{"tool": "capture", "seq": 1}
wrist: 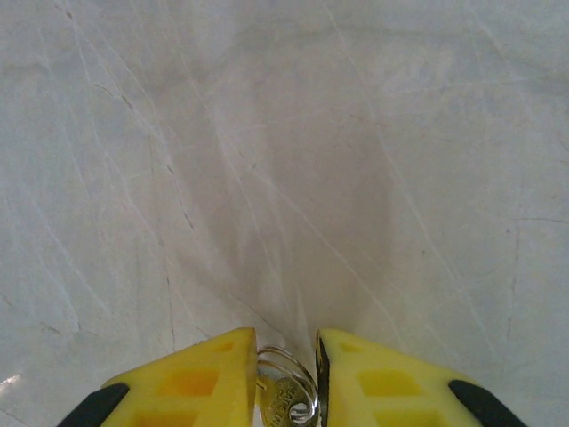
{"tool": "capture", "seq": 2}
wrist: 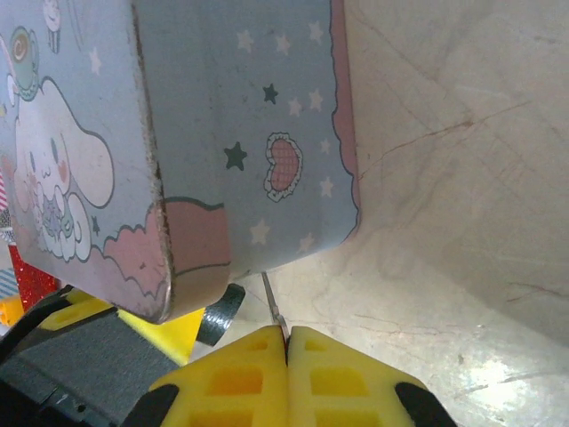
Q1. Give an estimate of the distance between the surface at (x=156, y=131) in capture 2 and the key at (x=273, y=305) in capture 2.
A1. Approximately 0.112 meters.

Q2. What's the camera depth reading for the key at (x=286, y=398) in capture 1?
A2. 0.091 meters.

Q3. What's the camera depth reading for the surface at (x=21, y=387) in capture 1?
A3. I'd say 0.139 meters.

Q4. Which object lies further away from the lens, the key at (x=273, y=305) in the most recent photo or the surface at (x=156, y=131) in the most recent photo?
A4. The key at (x=273, y=305) in the most recent photo, I'd say.

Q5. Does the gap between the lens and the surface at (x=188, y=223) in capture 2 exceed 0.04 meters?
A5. Yes.

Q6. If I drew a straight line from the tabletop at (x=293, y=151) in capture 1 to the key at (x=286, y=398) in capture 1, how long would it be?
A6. My estimate is 0.064 meters.

